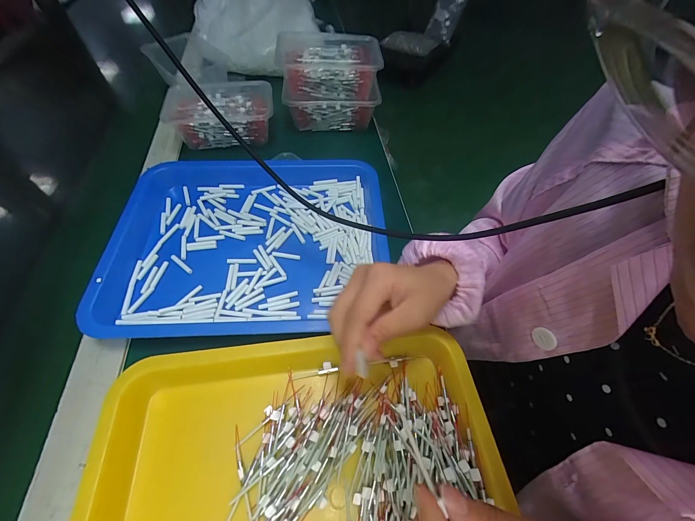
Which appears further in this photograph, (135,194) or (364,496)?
(135,194)

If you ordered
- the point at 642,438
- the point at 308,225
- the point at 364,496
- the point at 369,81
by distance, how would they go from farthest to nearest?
the point at 369,81 → the point at 308,225 → the point at 364,496 → the point at 642,438

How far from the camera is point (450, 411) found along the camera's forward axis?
28.4cm

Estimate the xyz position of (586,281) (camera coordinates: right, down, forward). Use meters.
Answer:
(0.169, 0.015, 0.215)

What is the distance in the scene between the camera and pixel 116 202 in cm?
80.6

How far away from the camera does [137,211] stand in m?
0.41

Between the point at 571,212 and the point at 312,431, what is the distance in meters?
0.27

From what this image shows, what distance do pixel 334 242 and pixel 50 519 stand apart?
361mm

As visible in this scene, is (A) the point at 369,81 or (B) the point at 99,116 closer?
(A) the point at 369,81

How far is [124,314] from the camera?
0.34m

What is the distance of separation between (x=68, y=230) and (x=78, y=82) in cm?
37.9

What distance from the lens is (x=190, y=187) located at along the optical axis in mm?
448

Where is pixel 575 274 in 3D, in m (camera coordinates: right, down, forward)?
(0.166, 0.010, 0.221)

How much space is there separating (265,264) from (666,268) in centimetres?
35.2

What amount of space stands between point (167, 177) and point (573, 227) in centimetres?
48.6

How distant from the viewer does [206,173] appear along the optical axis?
44.4 centimetres

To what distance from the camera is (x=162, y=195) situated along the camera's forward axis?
43.4 centimetres

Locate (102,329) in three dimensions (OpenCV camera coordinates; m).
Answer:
(-0.243, 0.069, 0.300)

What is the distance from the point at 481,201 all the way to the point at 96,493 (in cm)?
175.4

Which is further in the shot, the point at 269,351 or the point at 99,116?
the point at 99,116

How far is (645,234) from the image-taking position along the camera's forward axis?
0.594 feet

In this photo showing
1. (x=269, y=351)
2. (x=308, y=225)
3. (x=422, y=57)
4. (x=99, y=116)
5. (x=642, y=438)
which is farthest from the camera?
(x=422, y=57)

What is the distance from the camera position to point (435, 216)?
4.898 feet
